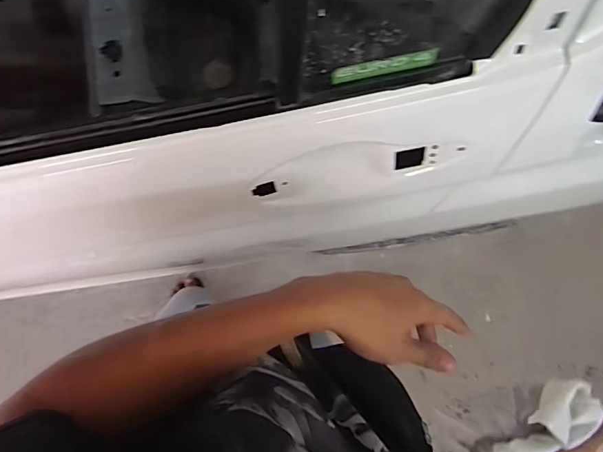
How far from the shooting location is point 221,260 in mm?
1500

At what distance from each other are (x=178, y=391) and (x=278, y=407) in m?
0.087

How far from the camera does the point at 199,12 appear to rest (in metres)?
1.130

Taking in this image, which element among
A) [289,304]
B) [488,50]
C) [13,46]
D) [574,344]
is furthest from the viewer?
[574,344]

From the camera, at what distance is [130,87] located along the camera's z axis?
3.426 feet

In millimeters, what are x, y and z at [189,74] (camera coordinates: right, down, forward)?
(-269, -365, 1110)

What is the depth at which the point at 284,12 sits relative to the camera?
1.184 feet

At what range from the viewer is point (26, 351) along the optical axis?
1.500m

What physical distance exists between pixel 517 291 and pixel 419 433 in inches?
46.37

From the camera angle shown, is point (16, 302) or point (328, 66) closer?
point (328, 66)

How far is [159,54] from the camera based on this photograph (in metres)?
1.101

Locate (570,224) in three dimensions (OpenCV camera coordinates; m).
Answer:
(0.907, -0.004, 1.551)

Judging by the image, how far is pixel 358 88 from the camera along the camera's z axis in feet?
1.508

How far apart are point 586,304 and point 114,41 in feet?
5.353

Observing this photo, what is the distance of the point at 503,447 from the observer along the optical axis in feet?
1.820

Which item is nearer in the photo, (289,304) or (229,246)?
(289,304)

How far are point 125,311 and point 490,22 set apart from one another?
1404 mm

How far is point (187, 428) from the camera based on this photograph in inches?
14.66

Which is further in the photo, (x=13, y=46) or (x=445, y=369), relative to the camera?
(x=13, y=46)

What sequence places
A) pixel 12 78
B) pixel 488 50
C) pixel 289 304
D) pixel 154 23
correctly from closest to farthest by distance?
pixel 289 304 → pixel 488 50 → pixel 154 23 → pixel 12 78

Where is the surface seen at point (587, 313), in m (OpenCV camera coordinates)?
(0.967, 0.294, 1.564)

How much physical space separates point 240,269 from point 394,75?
1.148 metres

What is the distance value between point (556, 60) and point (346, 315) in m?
0.333
